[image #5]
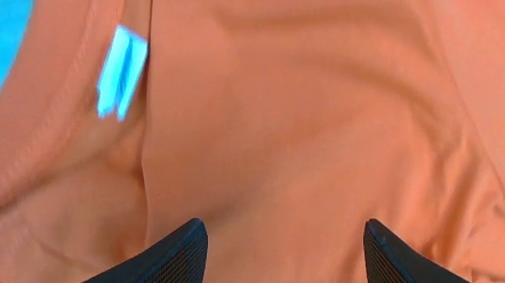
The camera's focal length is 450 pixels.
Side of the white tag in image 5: left.
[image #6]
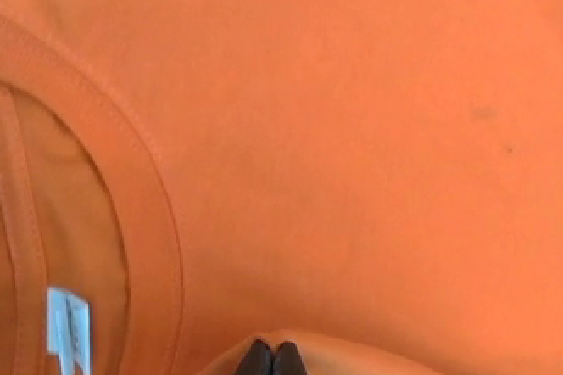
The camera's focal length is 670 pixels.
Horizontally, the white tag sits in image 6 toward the left.
